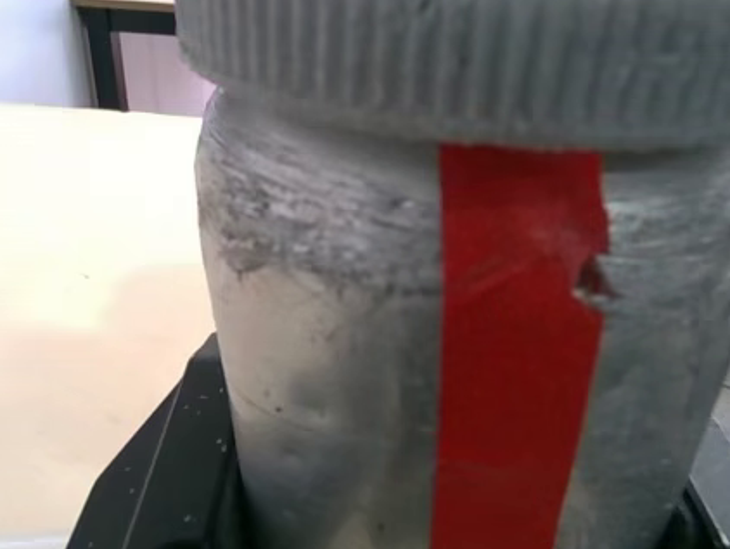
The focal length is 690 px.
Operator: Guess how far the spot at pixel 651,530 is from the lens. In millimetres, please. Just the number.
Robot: 60
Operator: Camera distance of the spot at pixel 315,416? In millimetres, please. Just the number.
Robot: 55
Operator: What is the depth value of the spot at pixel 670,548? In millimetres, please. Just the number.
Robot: 62
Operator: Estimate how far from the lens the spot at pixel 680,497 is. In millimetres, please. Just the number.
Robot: 62
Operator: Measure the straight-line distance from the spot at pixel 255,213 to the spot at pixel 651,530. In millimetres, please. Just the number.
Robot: 45
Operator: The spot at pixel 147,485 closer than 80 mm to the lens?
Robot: Yes.
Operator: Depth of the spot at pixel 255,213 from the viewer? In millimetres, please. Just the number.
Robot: 56
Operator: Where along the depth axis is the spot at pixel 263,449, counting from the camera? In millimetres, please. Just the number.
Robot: 59
